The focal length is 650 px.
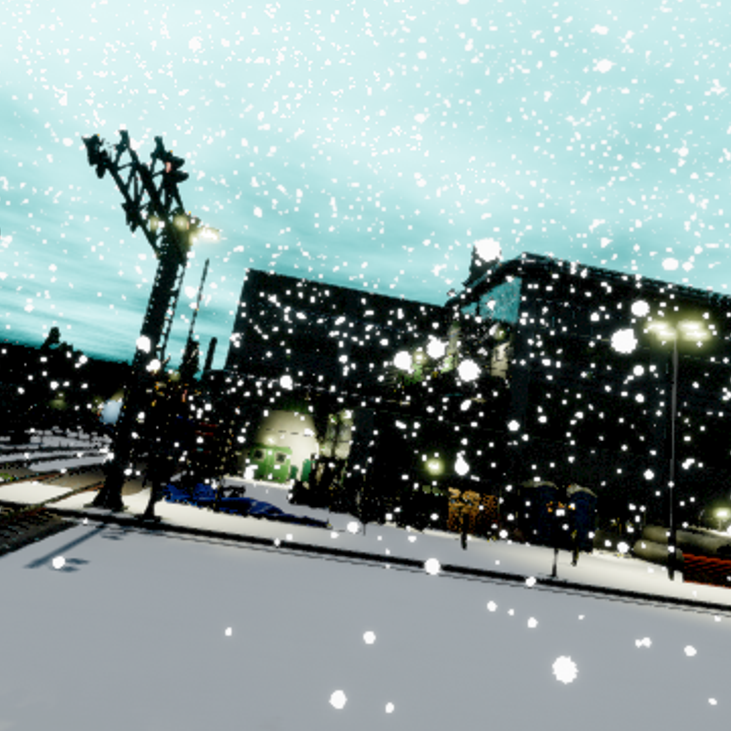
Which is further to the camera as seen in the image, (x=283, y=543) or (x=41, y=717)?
(x=283, y=543)

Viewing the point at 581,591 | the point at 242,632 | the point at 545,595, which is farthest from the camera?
the point at 581,591

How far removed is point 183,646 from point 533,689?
506 cm

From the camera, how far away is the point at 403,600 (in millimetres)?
15255

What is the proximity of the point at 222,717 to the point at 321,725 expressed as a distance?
107cm

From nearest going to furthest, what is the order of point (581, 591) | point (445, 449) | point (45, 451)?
1. point (581, 591)
2. point (445, 449)
3. point (45, 451)

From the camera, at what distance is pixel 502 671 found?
11.0 metres

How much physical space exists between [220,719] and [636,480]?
3247cm

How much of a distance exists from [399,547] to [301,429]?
90.6ft

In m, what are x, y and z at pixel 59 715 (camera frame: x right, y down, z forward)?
(-2.94, 3.31, 6.98)

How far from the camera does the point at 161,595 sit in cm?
1219

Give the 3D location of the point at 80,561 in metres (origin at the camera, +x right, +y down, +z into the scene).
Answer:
(-5.65, 3.77, 13.86)

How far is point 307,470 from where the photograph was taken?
4867 cm

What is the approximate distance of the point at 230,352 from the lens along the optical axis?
4869 centimetres

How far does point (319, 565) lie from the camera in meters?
18.0

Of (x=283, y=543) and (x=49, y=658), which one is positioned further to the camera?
(x=283, y=543)

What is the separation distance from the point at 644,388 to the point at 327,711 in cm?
3247

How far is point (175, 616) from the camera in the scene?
1107 cm

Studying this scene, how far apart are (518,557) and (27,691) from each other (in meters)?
20.0

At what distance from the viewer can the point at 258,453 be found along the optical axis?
48.5 metres

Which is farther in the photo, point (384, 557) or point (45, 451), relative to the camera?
point (45, 451)

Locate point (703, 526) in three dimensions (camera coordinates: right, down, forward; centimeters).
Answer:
(1820, 838, 3610)

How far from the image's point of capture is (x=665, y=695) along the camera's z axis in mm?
11122
